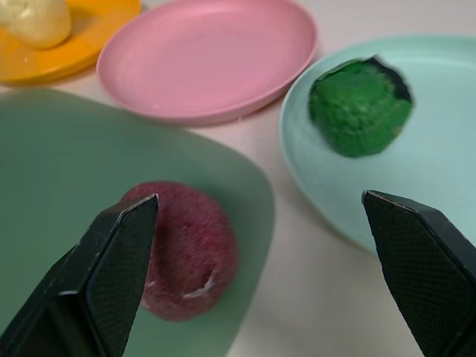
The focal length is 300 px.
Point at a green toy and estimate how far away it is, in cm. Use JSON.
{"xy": [361, 103], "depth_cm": 16.4}
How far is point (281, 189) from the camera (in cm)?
18.4
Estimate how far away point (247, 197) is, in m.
0.184
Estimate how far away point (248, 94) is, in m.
0.235
